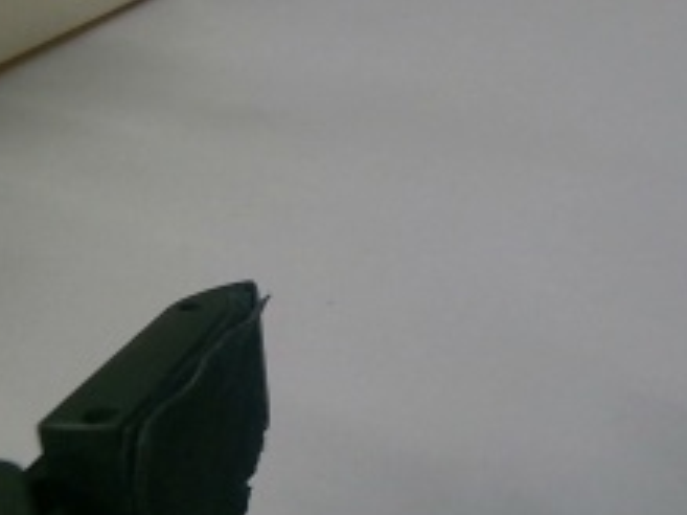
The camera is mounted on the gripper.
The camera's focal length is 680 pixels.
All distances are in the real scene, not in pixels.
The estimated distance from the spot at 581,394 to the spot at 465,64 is 19 cm.
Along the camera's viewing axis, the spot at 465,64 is 31 cm out.
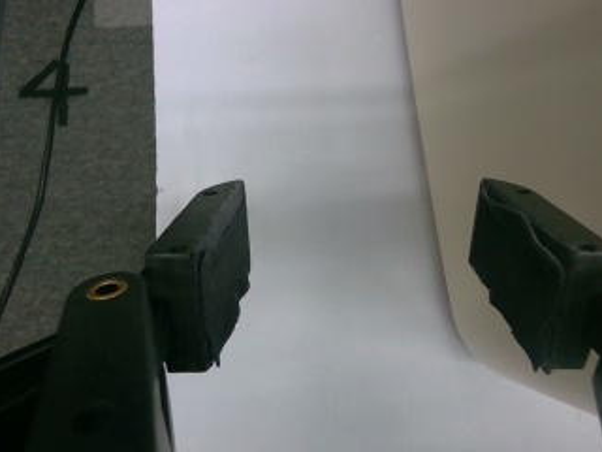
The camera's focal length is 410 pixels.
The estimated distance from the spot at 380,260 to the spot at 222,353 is 8 cm.
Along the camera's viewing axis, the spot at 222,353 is 19 cm out.
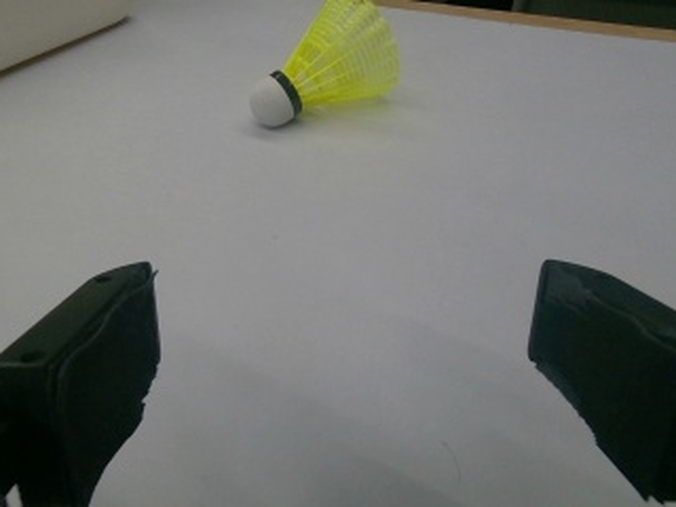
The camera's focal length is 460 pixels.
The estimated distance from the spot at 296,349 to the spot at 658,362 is 10 cm.
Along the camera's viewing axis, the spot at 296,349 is 15 cm out.
